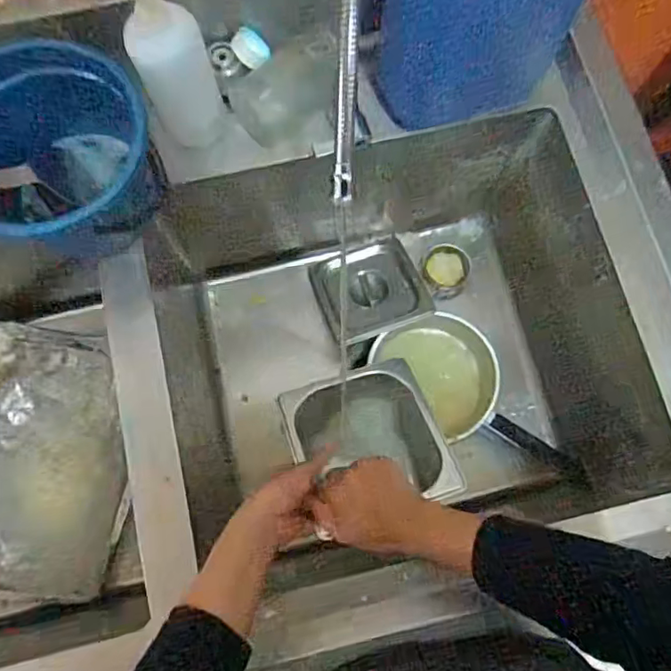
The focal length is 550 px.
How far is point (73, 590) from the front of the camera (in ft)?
2.537

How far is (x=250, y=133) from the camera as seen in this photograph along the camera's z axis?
2.093 ft

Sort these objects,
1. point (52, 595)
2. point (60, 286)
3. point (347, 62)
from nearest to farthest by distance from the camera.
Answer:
point (347, 62)
point (52, 595)
point (60, 286)

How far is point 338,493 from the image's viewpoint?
0.526 metres

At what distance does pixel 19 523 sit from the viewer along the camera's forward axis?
0.800m

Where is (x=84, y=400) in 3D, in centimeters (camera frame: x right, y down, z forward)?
(-38.7, 10.1, 84.3)

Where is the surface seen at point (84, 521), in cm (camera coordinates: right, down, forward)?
(-37.1, 27.4, 80.9)

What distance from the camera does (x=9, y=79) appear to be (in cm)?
52.0

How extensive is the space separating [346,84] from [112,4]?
0.314m

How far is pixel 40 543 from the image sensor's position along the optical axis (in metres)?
0.796

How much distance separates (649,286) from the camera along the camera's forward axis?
1.871 feet

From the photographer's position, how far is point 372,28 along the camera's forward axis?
0.573 m

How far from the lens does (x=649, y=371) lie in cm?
57.9

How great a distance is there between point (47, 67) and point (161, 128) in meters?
0.115

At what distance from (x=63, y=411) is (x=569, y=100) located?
813 millimetres

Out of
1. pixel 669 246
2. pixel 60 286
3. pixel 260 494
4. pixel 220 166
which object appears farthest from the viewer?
pixel 60 286

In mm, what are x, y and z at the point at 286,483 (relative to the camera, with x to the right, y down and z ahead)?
(-47, 143, 530)

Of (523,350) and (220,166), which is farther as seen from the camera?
(523,350)

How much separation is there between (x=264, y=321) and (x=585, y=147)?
1.738ft

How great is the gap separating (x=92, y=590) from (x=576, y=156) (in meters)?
0.851

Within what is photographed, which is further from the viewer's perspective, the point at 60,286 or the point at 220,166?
the point at 60,286

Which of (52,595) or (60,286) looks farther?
(60,286)

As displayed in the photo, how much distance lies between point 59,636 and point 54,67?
69.8 cm
